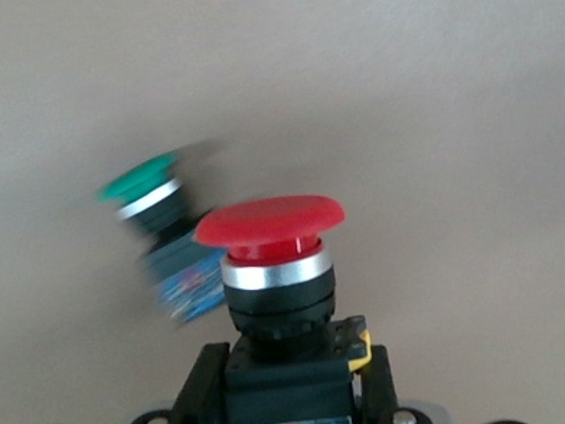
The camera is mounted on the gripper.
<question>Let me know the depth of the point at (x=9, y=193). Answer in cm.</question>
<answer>31.1</answer>
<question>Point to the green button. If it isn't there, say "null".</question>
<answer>(x=147, y=189)</answer>
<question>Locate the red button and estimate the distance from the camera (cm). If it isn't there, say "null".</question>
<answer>(x=273, y=225), 15.1 cm</answer>
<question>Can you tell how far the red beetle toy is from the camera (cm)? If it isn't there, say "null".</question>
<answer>null</answer>
